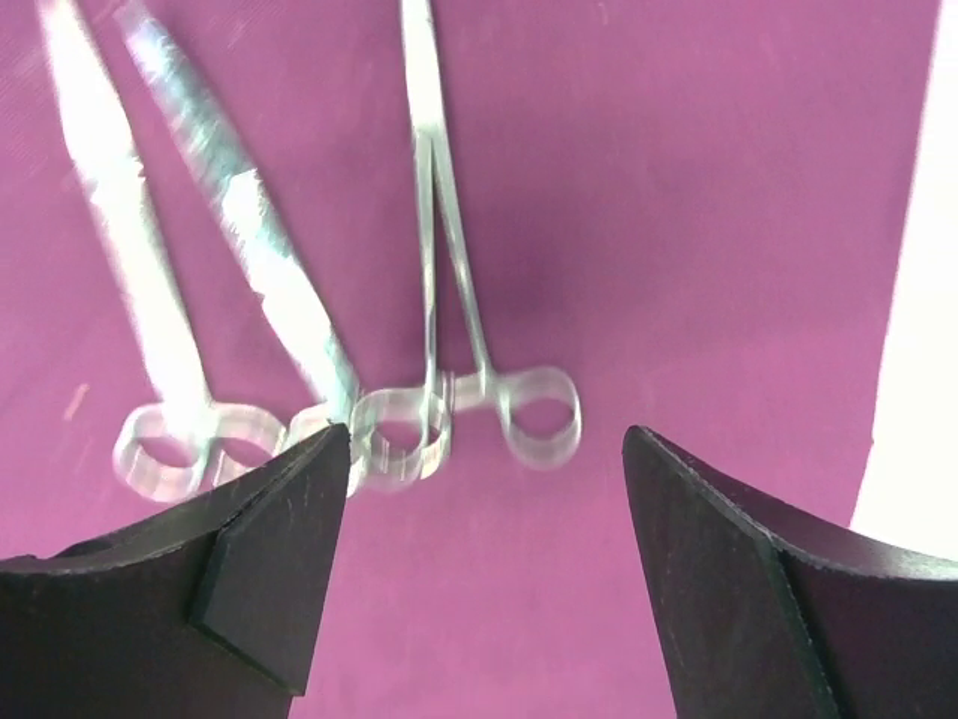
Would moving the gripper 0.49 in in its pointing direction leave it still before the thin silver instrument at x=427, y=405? Yes.
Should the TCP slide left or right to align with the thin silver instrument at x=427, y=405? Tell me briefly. My answer: left.
